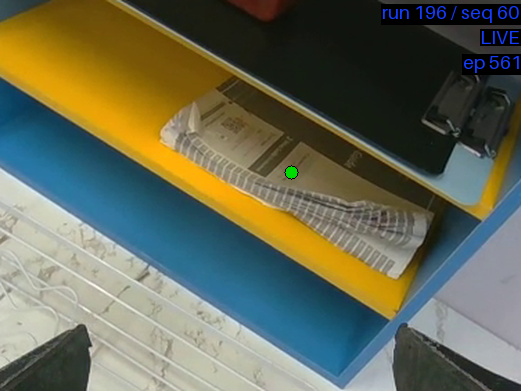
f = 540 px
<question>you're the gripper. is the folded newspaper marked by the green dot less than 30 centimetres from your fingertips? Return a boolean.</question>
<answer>False</answer>
